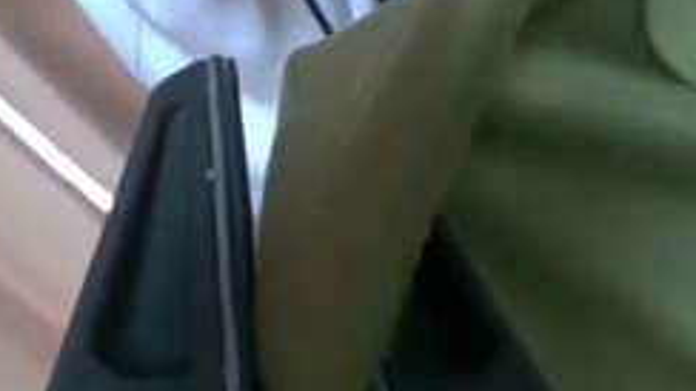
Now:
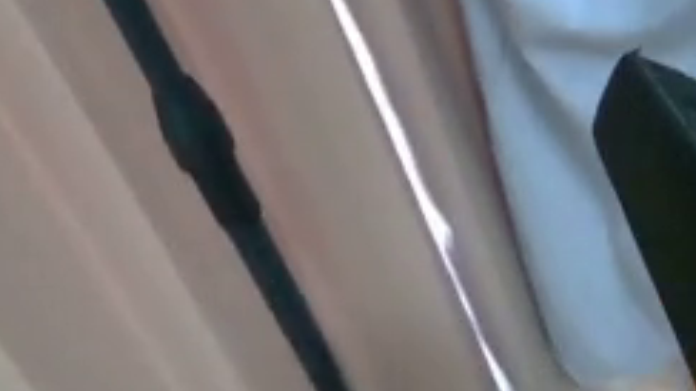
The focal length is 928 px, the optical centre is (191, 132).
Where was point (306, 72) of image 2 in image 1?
[67, 260]
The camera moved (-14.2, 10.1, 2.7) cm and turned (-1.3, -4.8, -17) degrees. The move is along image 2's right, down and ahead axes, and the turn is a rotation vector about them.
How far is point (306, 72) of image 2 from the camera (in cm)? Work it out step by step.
Same point in image 1: (67, 260)
Lens distortion: small
With the camera's turn undone = (67, 260) rotated by (1.3, 4.8, 17) degrees = (116, 208)
Parallax in x = 116 − 306 = -190 px
Pixels from centre = 116 − 191 = -75 px
Depth = (focal length × move right − pixels from centre × move ahead) / parallax = (928 × (-14.2) − (-75) × 2.7) / (-190) = (-13177.6 − (-202.5)) / (-190) = -12975.1 / (-190) = 68.3 cm
